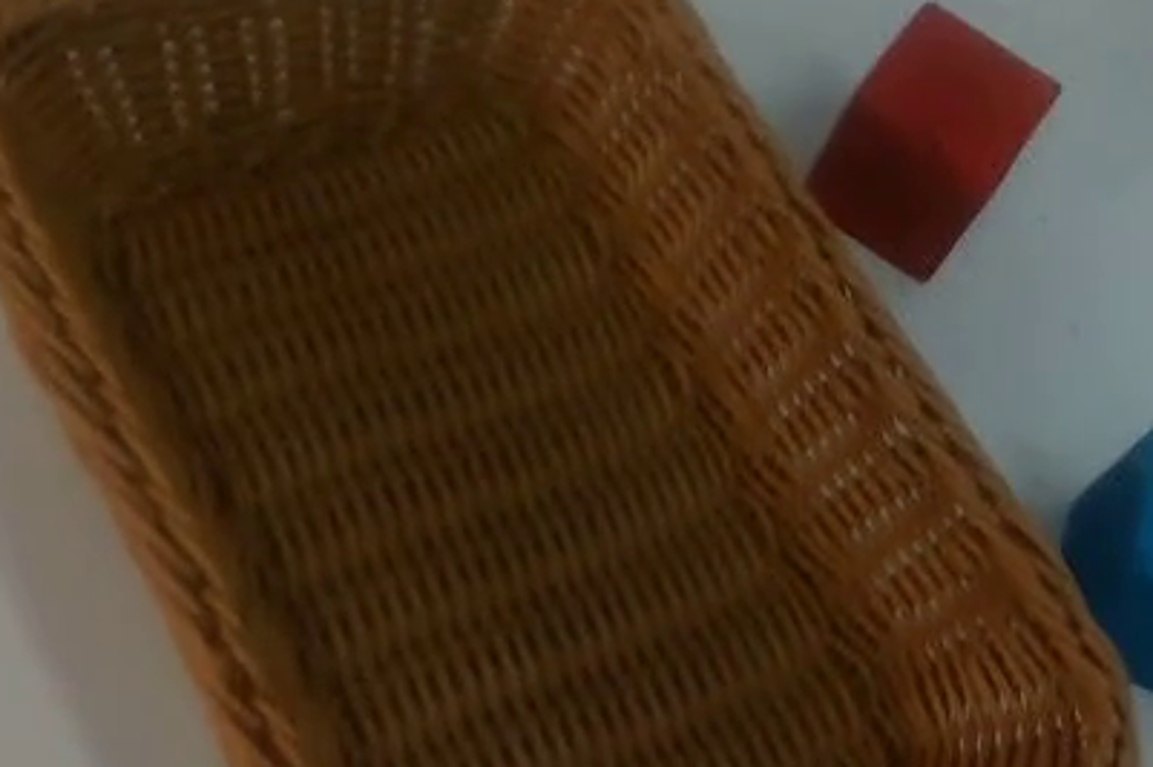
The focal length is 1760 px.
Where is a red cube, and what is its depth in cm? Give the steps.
Location: (935, 139)
Endpoints: (854, 92), (995, 186)
Size in the image = sqrt((995 - 854)^2 + (186 - 92)^2) = 169 px
Physical size: about 4.7 cm
Distance from the camera = focal length * physical size / size in the image = 1760 * 4.7 / 169 = 48.9 cm
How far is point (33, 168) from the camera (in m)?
0.42
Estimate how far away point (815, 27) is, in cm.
57.0
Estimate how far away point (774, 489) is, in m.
0.47
